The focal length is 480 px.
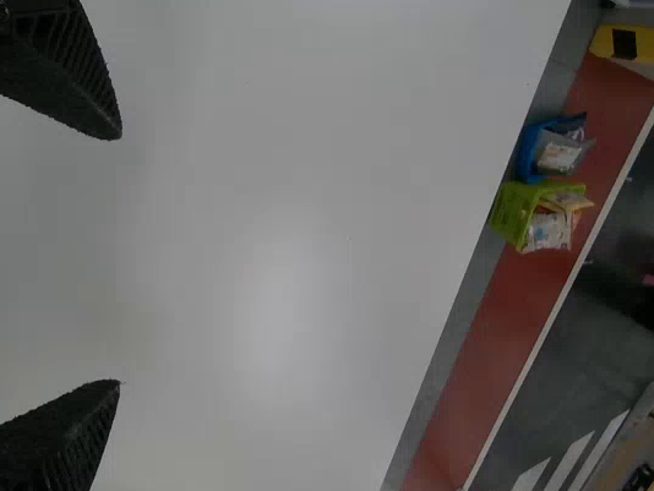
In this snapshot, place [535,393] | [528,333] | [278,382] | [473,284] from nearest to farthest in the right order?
1. [278,382]
2. [473,284]
3. [528,333]
4. [535,393]

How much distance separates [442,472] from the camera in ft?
10.191

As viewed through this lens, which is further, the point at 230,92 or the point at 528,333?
the point at 528,333

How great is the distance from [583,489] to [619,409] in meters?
1.560

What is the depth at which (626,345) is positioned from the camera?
430.2 cm

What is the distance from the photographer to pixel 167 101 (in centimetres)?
25.9

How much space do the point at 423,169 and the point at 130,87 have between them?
24.0 cm

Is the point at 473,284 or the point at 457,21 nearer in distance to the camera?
the point at 457,21

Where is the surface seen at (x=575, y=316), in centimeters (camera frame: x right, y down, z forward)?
(164.4, 47.4, 321.9)

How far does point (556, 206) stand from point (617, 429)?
17.369ft

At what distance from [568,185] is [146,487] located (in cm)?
196.4

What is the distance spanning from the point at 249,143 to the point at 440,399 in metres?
2.568

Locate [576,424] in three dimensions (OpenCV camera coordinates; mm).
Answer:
(2340, 1685, 4519)

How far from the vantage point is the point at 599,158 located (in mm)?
2405

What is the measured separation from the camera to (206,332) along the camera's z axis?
1.135 ft

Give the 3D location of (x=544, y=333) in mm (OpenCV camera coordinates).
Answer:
(1360, 555, 3034)

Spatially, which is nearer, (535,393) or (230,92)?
(230,92)

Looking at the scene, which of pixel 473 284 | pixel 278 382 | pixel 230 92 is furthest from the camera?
pixel 473 284

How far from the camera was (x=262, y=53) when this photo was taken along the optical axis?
0.279 metres

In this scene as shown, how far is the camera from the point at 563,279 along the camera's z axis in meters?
2.836

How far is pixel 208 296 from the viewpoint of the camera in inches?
13.13

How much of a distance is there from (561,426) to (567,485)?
1.895m

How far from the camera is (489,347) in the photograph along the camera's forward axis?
2648mm
